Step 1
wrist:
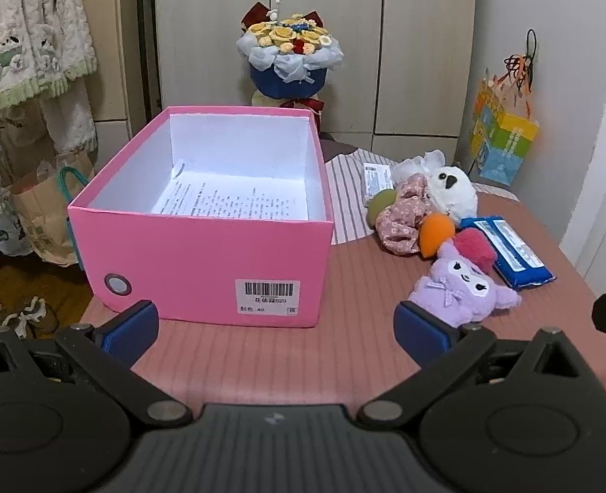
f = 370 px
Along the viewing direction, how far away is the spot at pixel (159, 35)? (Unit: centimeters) 93.0cm
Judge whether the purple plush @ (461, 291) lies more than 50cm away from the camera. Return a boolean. False
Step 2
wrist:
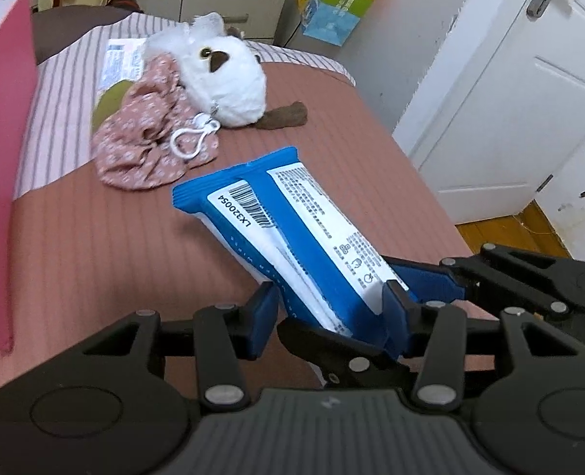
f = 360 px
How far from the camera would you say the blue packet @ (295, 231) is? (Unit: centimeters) 17.2cm
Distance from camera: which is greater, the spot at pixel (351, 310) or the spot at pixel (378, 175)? The spot at pixel (378, 175)
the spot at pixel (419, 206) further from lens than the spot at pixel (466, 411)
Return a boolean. True
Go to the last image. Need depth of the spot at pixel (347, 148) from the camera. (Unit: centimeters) 34.3cm
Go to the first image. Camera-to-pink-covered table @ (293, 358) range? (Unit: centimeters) 29.0cm
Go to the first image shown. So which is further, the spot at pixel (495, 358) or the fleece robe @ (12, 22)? The fleece robe @ (12, 22)
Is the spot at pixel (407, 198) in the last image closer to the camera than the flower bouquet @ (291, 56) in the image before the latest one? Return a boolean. True
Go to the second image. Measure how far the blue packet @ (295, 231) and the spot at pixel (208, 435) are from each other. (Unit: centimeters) 12.5cm
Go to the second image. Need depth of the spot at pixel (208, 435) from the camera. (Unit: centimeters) 5.4cm
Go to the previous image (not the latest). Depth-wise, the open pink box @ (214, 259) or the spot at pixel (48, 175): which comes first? The open pink box @ (214, 259)
